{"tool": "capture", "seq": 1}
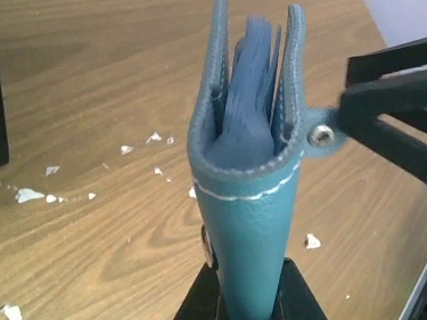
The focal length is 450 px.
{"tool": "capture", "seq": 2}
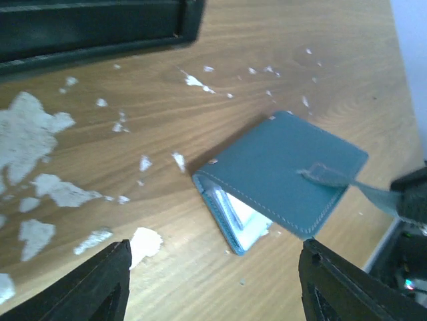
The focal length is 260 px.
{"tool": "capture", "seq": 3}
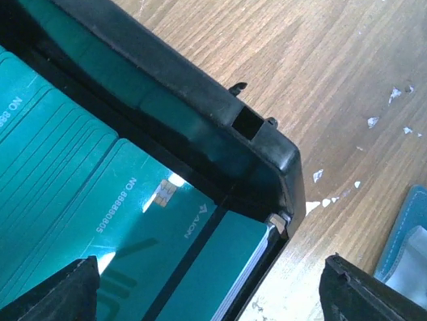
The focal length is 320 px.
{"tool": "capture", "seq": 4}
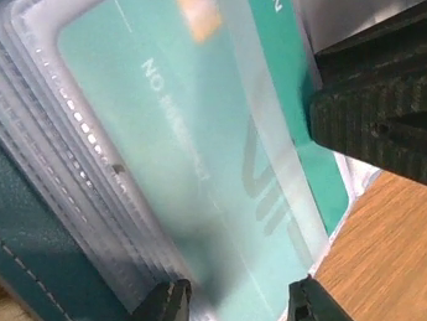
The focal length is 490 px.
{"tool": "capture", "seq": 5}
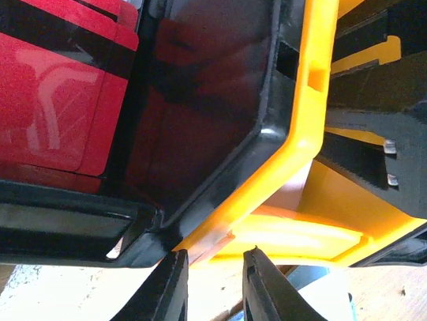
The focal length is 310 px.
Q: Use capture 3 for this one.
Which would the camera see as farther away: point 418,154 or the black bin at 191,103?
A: point 418,154
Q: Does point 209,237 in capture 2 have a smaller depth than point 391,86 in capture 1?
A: Nope
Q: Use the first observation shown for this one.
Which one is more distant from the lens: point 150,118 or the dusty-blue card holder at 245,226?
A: point 150,118
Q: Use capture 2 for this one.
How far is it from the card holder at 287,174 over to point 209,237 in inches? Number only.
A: 2.7
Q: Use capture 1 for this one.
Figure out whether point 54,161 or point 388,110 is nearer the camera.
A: point 388,110
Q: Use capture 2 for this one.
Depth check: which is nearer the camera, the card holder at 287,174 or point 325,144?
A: card holder at 287,174
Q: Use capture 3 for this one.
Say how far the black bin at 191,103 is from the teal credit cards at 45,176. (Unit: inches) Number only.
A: 3.1
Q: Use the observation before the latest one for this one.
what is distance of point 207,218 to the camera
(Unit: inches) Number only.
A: 3.8
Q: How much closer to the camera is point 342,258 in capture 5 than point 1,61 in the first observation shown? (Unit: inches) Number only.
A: 3.9
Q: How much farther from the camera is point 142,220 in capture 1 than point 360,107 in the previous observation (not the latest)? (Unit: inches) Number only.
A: 6.9
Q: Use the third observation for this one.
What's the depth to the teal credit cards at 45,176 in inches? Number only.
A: 4.9
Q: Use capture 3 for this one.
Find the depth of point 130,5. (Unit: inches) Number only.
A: 6.1
